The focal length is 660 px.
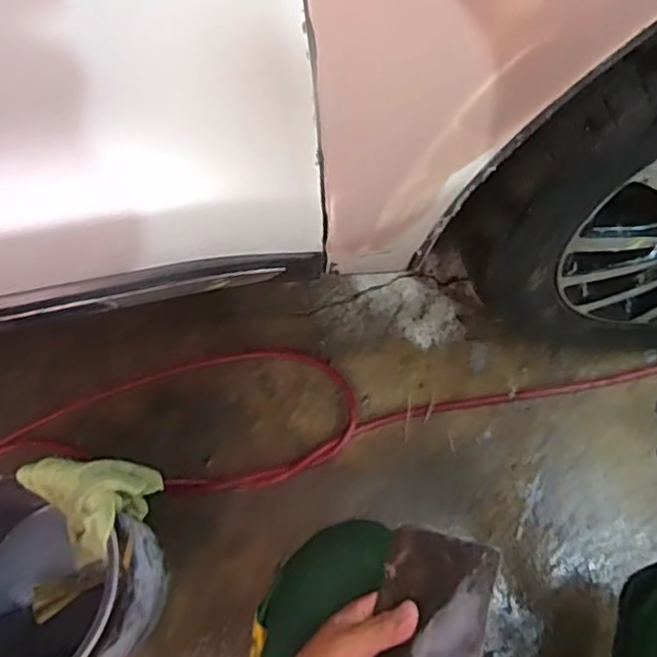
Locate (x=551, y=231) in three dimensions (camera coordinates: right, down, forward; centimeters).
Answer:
(22.3, -9.9, 65.3)

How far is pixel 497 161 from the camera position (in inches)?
18.11

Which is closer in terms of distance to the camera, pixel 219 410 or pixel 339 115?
pixel 339 115

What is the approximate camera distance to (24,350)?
1134mm

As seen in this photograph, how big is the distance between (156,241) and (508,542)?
67.7 centimetres

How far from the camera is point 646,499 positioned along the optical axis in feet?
3.16

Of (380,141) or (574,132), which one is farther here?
(574,132)

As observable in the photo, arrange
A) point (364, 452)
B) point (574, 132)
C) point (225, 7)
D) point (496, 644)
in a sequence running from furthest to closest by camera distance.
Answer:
point (364, 452)
point (496, 644)
point (574, 132)
point (225, 7)

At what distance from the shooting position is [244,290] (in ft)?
3.74

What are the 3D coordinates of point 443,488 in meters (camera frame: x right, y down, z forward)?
(0.165, 0.220, 0.987)

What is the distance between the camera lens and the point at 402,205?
1.643ft

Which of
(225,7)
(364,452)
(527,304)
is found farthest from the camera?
(364,452)

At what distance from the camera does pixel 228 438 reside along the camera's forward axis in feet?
3.48

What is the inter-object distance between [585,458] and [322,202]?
0.68m

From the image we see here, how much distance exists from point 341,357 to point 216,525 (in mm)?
307

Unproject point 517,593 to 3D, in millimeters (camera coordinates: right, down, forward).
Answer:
(252, 342, 945)

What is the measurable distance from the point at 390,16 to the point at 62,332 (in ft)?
3.08

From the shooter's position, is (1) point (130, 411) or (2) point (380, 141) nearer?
(2) point (380, 141)

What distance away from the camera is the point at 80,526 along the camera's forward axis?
2.577ft

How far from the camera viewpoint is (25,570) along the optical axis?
2.954ft

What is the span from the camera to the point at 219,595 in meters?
0.99

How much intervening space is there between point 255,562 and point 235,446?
165 millimetres

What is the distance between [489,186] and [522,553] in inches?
21.69
